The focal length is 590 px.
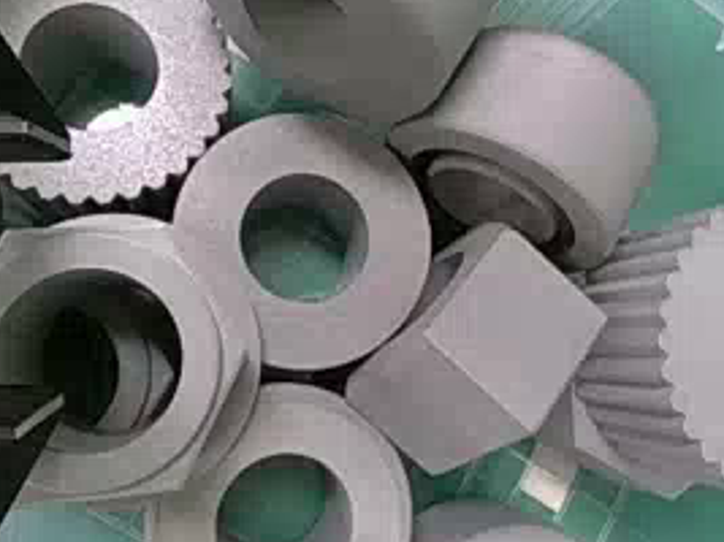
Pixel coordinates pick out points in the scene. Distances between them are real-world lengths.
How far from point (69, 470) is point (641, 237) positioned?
0.22 m

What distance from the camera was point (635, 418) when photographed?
21.5cm

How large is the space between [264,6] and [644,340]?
0.17 meters

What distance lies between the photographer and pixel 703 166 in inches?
9.23

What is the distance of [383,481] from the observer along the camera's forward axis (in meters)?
0.22

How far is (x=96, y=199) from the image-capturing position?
0.21 metres

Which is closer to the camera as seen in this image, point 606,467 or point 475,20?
point 475,20

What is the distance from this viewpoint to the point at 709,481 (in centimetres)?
21.3

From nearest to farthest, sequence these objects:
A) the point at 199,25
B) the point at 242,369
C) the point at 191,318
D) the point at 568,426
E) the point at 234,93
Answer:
the point at 191,318 → the point at 242,369 → the point at 199,25 → the point at 568,426 → the point at 234,93

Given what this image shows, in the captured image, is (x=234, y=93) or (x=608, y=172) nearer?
(x=608, y=172)

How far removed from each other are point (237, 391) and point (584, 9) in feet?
0.57

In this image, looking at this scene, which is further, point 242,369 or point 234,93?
point 234,93

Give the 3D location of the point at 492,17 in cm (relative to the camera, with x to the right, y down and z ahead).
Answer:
(4.8, -9.4, 22.2)

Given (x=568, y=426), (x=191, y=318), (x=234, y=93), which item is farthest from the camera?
(x=234, y=93)

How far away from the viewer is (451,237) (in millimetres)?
283

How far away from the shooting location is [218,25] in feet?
0.74

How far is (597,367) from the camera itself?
0.745ft

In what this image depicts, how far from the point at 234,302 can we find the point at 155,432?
0.05 metres

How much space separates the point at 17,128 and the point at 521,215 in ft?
0.58

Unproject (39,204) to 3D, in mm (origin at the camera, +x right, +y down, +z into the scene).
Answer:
(-122, -25, 213)

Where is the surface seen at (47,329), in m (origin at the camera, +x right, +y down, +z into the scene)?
(-0.113, 0.021, 0.201)

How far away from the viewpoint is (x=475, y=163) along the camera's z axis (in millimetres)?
219

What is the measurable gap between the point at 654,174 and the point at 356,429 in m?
0.16
